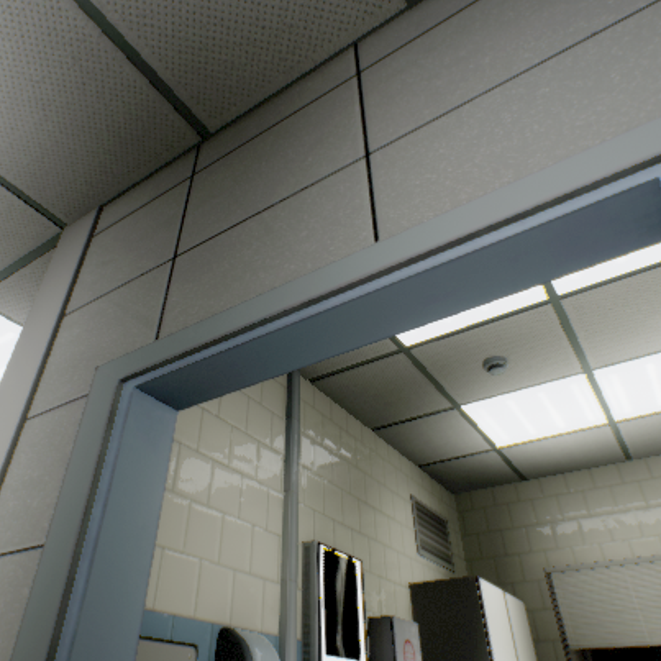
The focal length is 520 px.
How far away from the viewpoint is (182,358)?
61.6 inches

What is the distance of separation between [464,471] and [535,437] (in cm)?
94

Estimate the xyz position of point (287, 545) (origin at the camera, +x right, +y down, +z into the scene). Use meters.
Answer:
(-0.26, 1.24, 3.09)

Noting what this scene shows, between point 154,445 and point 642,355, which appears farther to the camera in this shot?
point 642,355

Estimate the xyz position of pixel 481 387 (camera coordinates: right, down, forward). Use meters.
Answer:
(1.15, 0.43, 4.16)

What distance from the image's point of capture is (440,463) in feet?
17.6

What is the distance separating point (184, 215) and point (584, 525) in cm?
504

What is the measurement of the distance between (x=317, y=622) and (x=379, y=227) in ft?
8.24

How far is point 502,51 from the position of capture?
1490mm

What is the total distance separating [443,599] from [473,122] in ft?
12.5

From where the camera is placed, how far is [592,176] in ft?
3.56

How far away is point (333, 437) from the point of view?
4.10 meters

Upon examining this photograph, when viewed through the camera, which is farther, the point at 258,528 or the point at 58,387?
the point at 258,528

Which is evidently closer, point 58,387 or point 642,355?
point 58,387

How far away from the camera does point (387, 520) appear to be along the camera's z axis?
4.44 m

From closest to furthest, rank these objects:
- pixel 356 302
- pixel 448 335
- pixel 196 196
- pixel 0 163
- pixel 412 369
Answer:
pixel 356 302 → pixel 196 196 → pixel 0 163 → pixel 448 335 → pixel 412 369

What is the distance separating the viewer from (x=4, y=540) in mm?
1595

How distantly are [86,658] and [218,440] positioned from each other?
1685 mm

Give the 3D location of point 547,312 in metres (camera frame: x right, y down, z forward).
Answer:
(1.35, -0.12, 3.40)

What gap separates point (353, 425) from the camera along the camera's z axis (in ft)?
14.6

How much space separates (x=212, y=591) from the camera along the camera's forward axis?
254cm

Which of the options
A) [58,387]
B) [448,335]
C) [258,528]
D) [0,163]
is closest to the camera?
[58,387]

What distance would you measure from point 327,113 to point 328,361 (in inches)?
86.5
